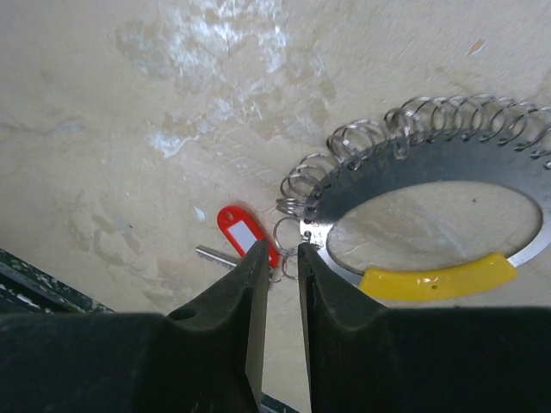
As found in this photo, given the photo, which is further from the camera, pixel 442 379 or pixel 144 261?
pixel 144 261

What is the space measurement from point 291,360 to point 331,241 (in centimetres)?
9.4

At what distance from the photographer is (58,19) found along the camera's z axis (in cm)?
19.3

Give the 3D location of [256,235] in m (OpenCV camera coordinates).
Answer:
(-0.014, 0.014, 0.202)

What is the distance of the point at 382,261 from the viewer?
0.638 feet

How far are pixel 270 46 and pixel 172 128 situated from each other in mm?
73

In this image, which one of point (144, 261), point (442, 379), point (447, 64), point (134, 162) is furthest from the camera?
point (144, 261)

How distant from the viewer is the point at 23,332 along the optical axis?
1.30 inches

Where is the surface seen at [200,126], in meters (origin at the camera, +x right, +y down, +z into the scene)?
(-0.046, -0.049, 0.193)

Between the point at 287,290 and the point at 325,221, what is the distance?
0.054 metres

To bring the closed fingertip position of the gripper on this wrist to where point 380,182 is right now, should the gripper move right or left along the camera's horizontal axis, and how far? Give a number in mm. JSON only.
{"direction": "right", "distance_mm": 53}

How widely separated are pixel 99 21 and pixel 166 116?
0.063m

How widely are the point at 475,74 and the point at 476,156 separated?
3.8 centimetres

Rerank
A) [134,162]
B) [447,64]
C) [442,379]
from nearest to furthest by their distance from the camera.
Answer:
[442,379] < [447,64] < [134,162]

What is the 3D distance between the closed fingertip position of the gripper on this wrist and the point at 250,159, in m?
0.064

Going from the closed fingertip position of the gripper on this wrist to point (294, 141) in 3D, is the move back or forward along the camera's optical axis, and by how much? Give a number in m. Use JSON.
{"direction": "forward", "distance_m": 0.034}

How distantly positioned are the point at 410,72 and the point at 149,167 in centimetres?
15.7

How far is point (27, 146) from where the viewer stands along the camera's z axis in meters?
0.225

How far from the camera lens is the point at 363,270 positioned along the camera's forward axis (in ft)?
0.652

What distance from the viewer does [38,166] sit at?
22.8 cm

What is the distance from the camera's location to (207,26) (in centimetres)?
17.6

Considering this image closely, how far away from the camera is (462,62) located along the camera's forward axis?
155mm

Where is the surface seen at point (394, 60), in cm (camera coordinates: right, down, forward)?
(5.5, -7.2, 16.1)

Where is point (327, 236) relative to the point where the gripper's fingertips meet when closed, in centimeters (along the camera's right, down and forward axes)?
(2.8, -0.1, 4.7)

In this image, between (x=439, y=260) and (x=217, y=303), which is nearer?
(x=217, y=303)

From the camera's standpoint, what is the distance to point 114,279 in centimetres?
24.5

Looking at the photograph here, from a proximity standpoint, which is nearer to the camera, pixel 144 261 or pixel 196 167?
pixel 196 167
